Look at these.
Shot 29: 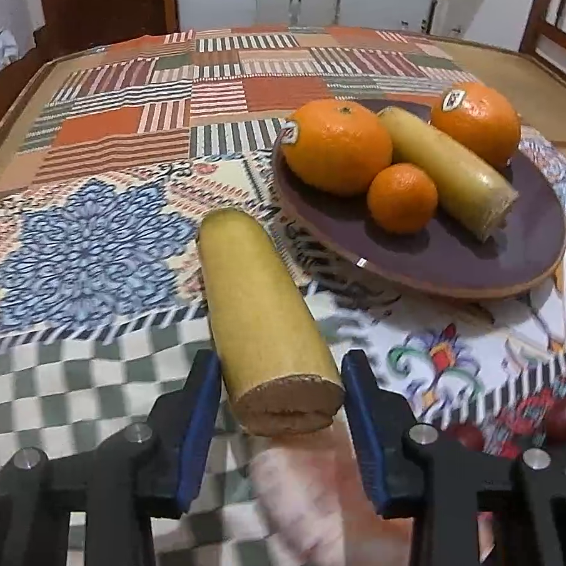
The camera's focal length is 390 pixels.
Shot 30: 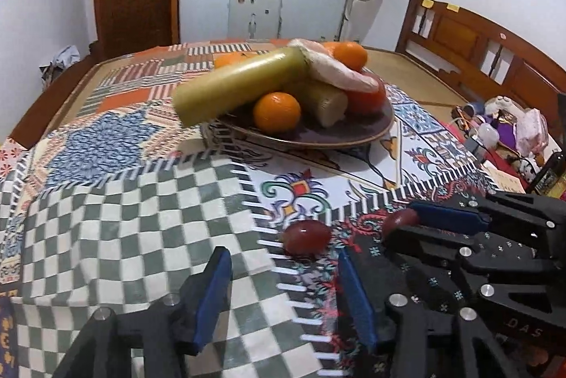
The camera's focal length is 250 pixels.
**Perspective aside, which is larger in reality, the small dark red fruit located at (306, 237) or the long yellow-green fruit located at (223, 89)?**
the long yellow-green fruit

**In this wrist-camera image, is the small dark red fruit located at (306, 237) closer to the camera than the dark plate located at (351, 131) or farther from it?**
closer

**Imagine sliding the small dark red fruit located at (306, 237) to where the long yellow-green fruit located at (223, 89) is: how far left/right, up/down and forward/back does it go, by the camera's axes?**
left: 2.2 inches; up: 3.8 inches; forward: 1.3 inches

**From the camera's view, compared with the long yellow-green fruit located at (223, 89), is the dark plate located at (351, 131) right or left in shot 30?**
right

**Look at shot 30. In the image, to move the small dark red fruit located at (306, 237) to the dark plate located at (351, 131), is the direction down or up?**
up

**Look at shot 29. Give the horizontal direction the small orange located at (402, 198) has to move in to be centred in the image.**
left

